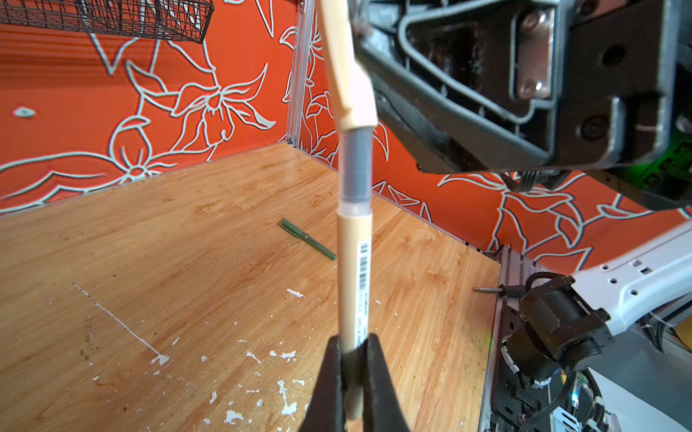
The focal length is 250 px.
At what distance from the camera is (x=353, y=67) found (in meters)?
0.066

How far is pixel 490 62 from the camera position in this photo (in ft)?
0.298

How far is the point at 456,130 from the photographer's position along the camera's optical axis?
0.084m

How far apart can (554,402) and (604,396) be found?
4.99 inches

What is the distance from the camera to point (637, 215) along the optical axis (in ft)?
1.581

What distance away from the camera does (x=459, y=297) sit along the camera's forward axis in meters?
0.470

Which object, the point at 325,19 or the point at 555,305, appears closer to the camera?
the point at 325,19

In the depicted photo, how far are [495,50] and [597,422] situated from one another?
1.662ft

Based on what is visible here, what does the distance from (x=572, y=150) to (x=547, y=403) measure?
0.426 metres

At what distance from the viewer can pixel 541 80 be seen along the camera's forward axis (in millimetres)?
84

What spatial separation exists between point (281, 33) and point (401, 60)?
2.518ft

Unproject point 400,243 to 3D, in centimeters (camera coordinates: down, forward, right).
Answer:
(5.7, 55.4, 12.3)

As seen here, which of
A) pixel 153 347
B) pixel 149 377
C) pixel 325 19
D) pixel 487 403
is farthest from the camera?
pixel 487 403

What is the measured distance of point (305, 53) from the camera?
2.430ft

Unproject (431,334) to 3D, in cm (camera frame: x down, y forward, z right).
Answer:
(17.6, 39.9, 13.6)

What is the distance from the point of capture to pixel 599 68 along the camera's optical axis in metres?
0.081

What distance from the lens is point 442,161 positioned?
11.1cm

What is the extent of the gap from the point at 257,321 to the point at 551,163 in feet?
1.207

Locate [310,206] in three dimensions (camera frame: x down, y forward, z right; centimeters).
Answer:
(-2.2, 58.5, -8.3)

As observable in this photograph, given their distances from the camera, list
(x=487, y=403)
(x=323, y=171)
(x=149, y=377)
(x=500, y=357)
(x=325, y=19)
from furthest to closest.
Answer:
(x=323, y=171), (x=500, y=357), (x=487, y=403), (x=149, y=377), (x=325, y=19)

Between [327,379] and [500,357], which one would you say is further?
[500,357]

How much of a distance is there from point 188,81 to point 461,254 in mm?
717

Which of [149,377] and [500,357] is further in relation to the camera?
[500,357]
